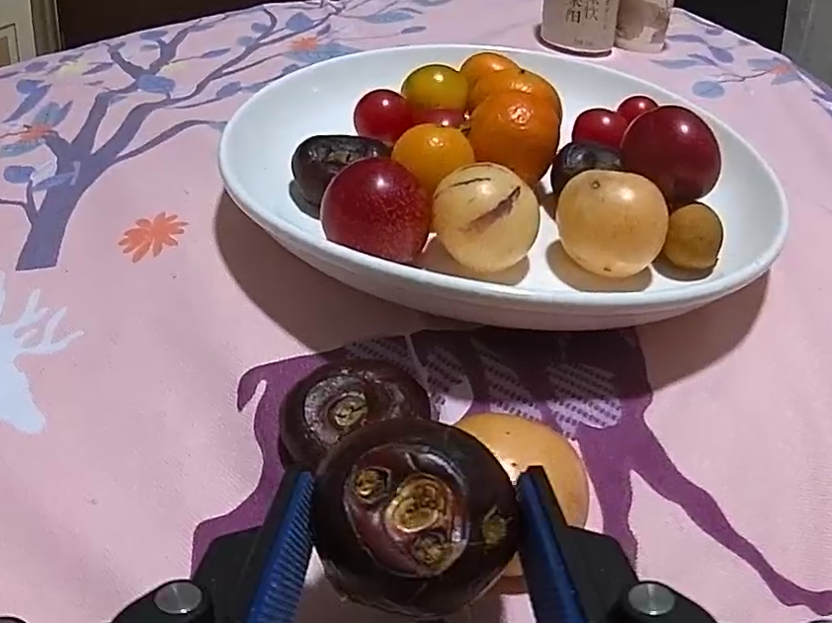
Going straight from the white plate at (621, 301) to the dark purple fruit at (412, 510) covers 9.4 cm.
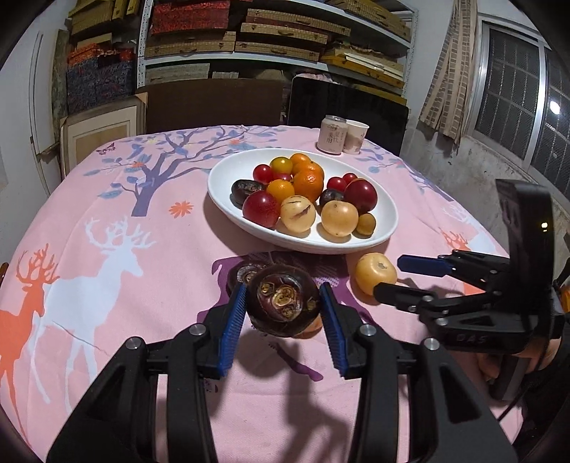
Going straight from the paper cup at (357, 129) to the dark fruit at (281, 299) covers 51.4 cm.
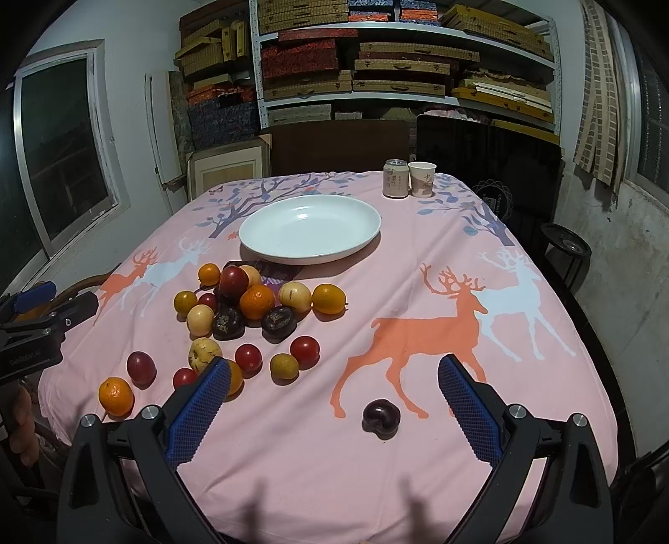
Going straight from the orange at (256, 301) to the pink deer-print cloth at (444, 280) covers 26.2 cm.
